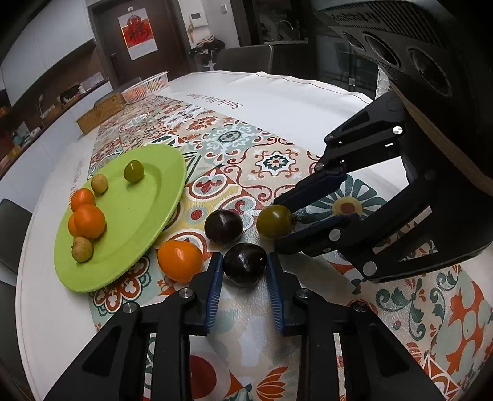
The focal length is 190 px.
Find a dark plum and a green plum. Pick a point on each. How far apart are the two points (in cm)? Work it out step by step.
Dark plum: pixel (244, 267), depth ≈ 11.0 cm
Green plum: pixel (275, 221), depth ≈ 12.5 cm
Gap across the image ≈ 3.4 cm
Depth gap = 12.5 - 11.0 = 1.5 cm
Distance = sqrt(gap across the image^2 + depth gap^2) = sqrt(3.4^2 + 1.5^2) = 3.7 cm
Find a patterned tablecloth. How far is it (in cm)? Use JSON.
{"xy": [268, 160], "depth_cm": 20.5}
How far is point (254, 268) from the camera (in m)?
0.112
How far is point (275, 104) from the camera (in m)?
0.314
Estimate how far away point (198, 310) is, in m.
0.072
